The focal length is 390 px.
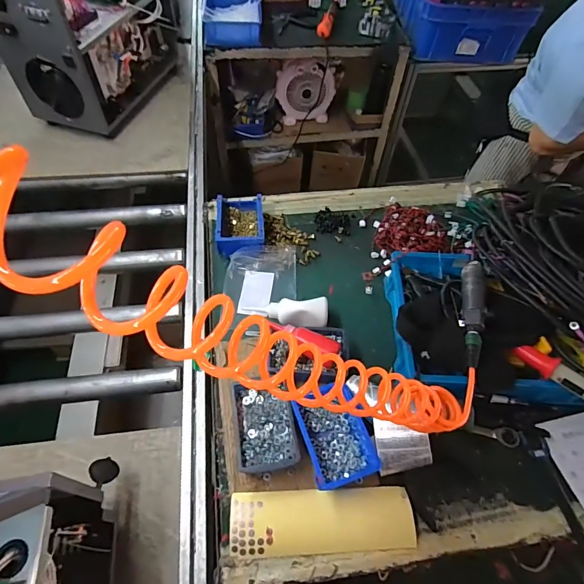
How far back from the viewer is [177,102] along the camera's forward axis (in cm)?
122.5

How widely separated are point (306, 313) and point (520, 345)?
1.226 ft

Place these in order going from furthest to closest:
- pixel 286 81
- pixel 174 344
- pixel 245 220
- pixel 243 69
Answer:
1. pixel 243 69
2. pixel 286 81
3. pixel 245 220
4. pixel 174 344

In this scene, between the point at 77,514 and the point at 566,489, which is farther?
the point at 566,489

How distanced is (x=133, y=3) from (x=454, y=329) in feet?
3.825

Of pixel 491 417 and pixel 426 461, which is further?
pixel 491 417

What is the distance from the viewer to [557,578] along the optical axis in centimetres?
119.6

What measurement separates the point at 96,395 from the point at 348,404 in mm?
523

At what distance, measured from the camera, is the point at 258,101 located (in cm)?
180.1

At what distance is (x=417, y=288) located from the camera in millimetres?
762

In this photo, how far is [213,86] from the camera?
1.502 meters

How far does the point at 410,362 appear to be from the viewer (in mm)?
655

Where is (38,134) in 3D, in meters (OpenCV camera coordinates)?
(-0.740, -0.459, 1.137)

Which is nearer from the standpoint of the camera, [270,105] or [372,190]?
[372,190]

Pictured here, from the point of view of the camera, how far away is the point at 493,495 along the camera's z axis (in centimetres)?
62.0

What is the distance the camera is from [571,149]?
3.236 feet

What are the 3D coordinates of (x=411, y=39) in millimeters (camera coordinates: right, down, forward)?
(467, -987, 1522)

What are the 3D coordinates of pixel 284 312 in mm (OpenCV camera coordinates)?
(-14, 40, 744)

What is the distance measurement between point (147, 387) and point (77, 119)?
2.666 ft

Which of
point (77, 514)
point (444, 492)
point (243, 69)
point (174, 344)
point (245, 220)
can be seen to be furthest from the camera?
point (243, 69)

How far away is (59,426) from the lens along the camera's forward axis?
0.896 m

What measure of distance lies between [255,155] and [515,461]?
5.491ft

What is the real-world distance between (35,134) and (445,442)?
1328mm
